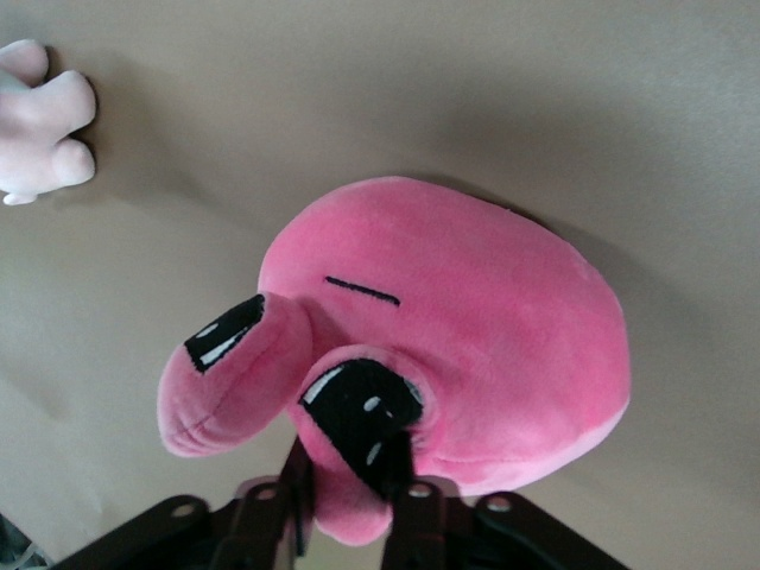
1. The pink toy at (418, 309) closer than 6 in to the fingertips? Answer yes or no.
Yes
